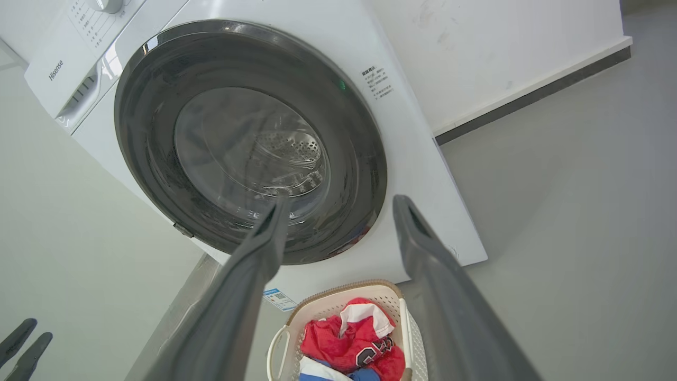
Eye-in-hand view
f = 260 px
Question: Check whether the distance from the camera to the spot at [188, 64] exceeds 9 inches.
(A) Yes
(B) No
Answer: (A)

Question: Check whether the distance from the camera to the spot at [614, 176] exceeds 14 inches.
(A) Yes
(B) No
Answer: (A)

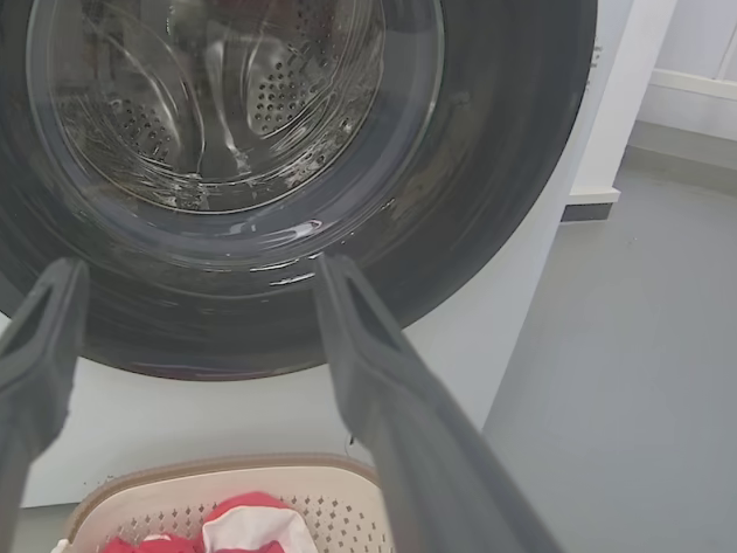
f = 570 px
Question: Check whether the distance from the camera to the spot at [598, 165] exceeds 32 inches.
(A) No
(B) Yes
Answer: (B)

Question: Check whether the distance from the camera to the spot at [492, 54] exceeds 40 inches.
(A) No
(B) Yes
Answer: (A)

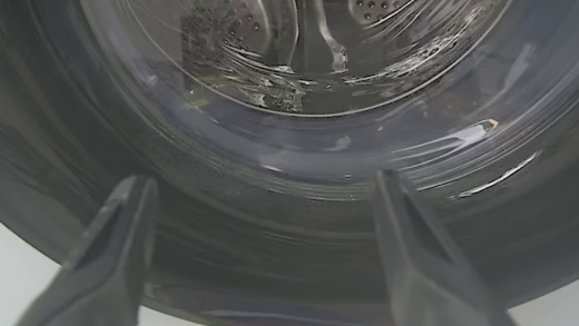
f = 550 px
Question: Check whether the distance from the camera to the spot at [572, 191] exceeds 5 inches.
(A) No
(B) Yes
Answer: (B)

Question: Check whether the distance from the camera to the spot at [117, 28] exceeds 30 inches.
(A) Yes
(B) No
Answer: (B)

